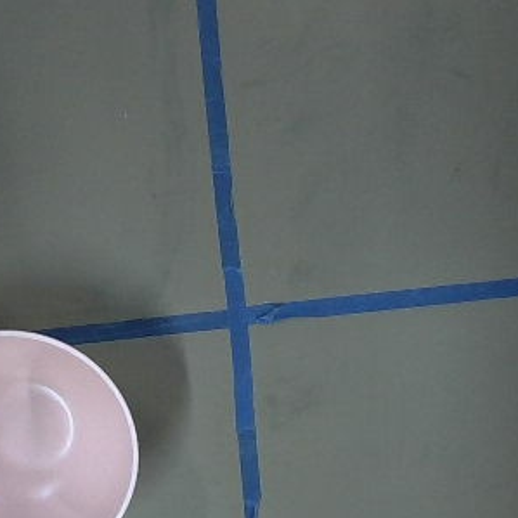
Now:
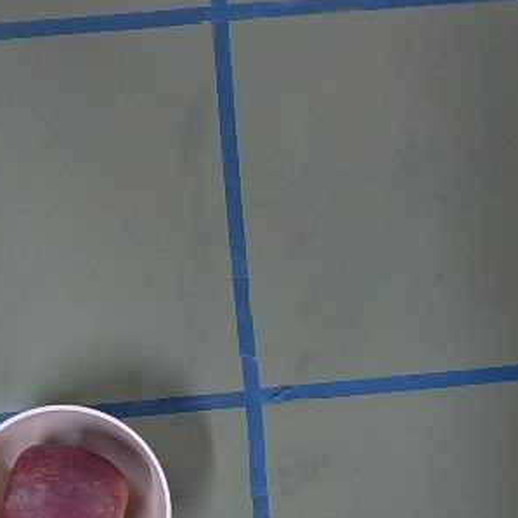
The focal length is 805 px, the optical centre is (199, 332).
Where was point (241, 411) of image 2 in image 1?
[224, 333]
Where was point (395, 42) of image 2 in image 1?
out of view
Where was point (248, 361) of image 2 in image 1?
[232, 274]
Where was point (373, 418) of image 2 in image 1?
[377, 339]
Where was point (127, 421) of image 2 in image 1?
[86, 348]
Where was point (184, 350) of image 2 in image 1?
[155, 263]
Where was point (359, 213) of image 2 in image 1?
[363, 95]
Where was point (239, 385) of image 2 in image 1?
[222, 303]
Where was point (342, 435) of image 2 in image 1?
[341, 360]
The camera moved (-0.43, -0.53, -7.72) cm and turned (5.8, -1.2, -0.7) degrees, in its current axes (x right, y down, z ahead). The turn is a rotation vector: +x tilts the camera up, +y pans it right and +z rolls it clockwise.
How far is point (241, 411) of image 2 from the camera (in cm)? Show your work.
In image 1: (224, 333)
Lens distortion: small
Without the rotation = (224, 333) rotated by (-5.8, 1.2, 0.7) degrees = (241, 415)
Disparity in y = 415 − 411 = 4 px, too small to triangulate
Depth ≈ 50.7 cm
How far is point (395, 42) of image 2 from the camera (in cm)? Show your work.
In image 1: out of view, so can't triangulate
Depth ≈ 50.5 cm
